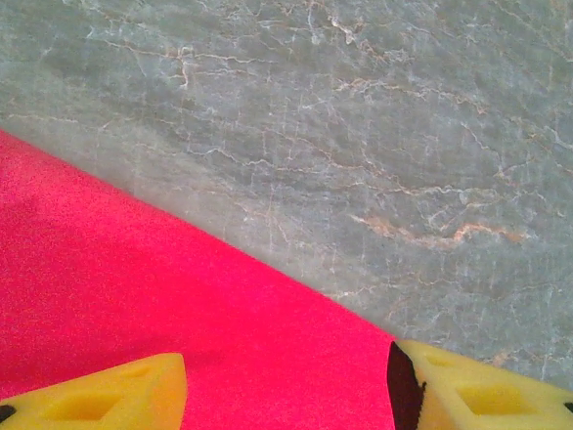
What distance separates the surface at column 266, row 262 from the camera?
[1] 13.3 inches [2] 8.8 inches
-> 2
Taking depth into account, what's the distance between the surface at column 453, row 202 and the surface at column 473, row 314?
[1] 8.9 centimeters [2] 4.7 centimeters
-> 1
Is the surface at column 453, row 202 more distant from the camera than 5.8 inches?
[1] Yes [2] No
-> 1
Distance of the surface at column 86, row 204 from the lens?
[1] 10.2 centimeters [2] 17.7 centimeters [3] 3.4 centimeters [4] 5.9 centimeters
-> 2
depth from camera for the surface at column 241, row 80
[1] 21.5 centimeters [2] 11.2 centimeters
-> 1
